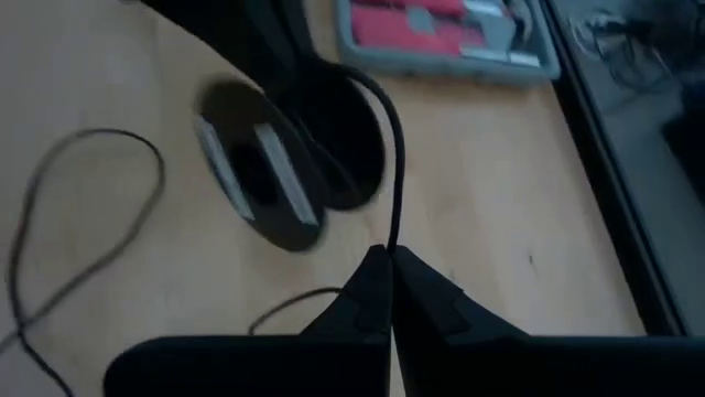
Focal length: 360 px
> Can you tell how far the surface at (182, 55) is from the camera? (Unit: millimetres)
248 mm
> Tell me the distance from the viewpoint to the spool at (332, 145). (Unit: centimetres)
13.8 cm
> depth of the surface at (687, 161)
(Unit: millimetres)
1555 mm
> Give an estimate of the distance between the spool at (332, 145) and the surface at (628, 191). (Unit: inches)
11.6 in
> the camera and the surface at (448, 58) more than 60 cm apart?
no
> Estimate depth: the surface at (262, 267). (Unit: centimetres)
21.9 cm
